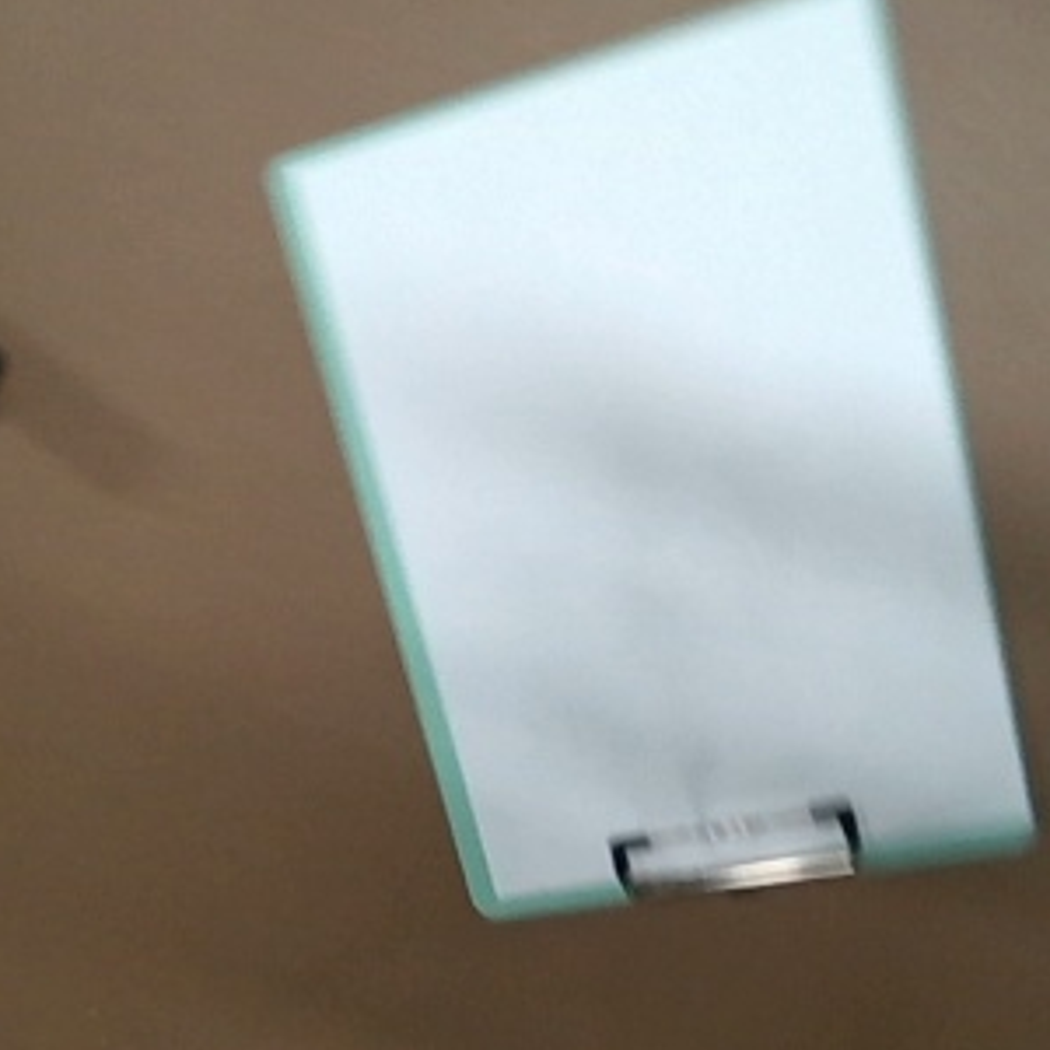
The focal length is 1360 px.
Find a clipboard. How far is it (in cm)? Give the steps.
Location: (621, 288)
Endpoints: (571, 59), (723, 885)
Apparent span = sqrt((723 - 571)^2 + (885 - 59)^2) = 840 px
True span: about 31.0 cm
Distance = focal length * true span / apparent span = 1360 * 31.0 / 840 = 50.2 cm
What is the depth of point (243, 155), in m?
0.51
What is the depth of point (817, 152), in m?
0.46
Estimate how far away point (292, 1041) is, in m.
0.60
